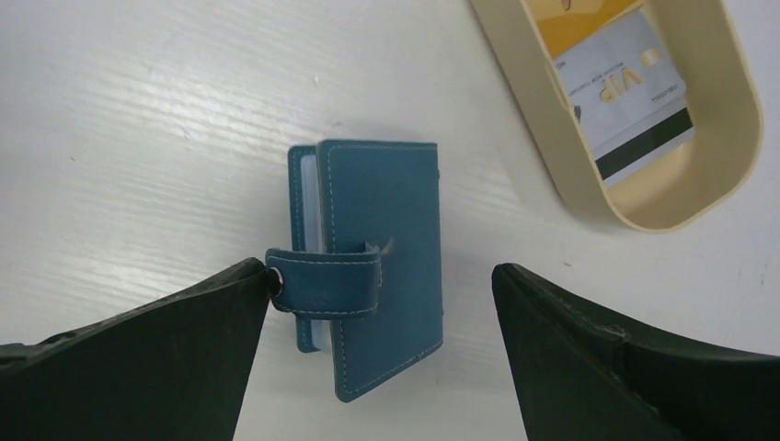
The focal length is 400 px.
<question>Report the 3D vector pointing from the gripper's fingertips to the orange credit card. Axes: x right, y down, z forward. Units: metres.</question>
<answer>(0.101, -0.126, 0.063)</answer>
